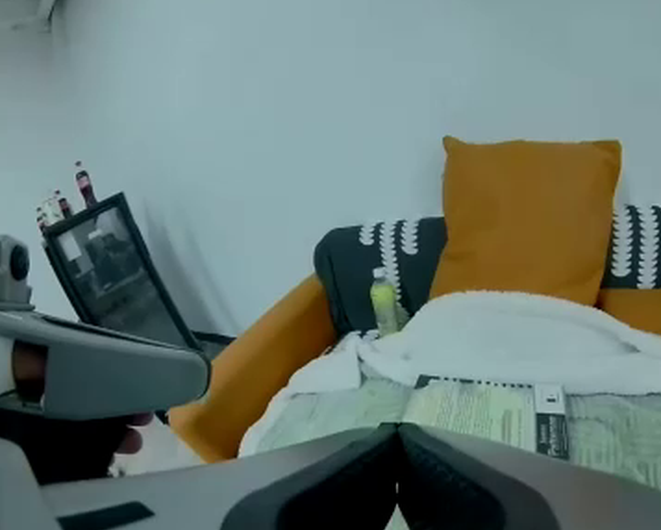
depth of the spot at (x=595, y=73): 36.3 centimeters
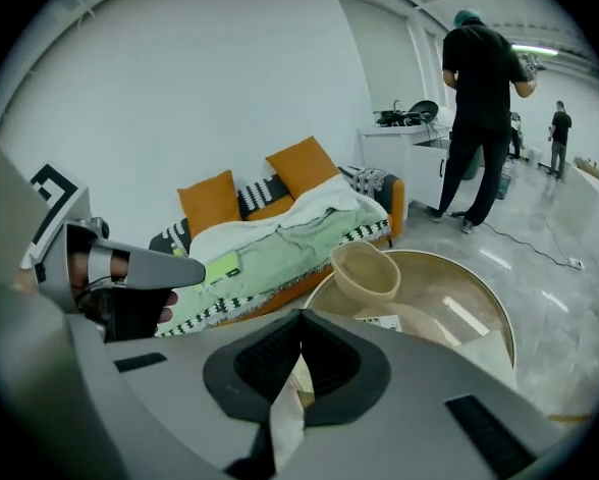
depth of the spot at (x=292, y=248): 72.6 centimeters
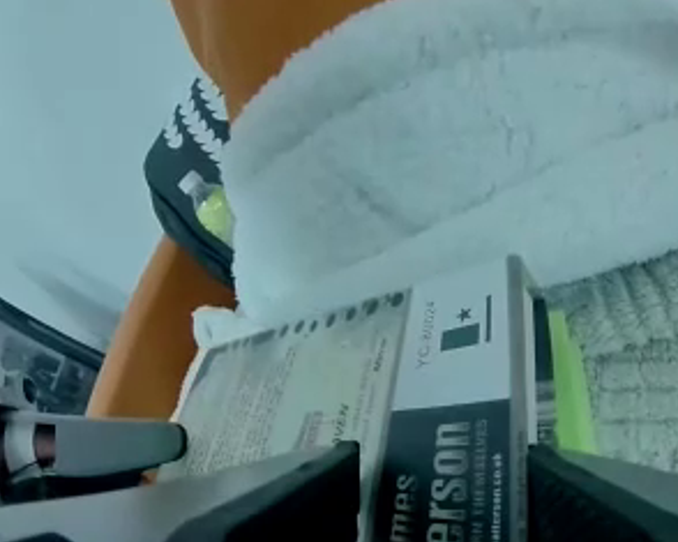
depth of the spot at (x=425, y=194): 18.6 centimeters
